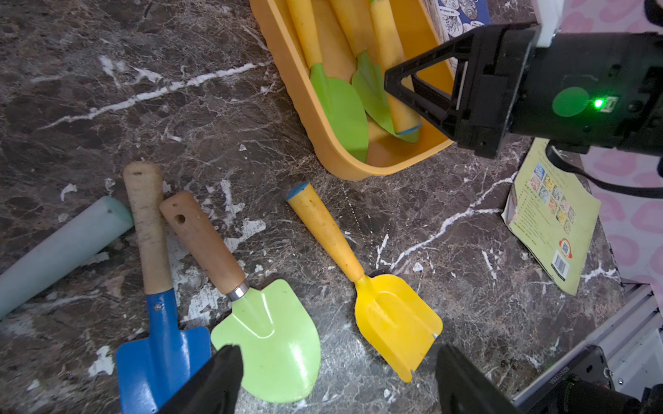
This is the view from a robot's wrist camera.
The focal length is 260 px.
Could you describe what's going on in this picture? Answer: Small wooden-handled shovels are spread over a dark marbled surface, with more of them inside an orange-yellow container. A black robotic gripper reaches in from the right over the container, and dark gripper fingers show at the bottom edge. A pale grey-green cylinder lies at the left, and a yellow-green printed packet lies at the right.
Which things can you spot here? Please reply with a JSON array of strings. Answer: ["blue shovel", "light green shovel", "yellow shovel", "orange-yellow container", "shovels in the container", "black robotic gripper", "pale grey-green cylinder", "yellow-green printed packet", "dark marbled surface"]
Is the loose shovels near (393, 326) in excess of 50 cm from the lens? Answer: No
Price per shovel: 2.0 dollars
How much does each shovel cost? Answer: Each shovel costs 2.0 dollars.
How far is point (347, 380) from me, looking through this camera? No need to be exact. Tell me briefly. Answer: I'd say 25 cm.
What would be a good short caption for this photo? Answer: Robot gripper sorting colorful toy shovels
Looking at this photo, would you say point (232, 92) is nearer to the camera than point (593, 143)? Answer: No
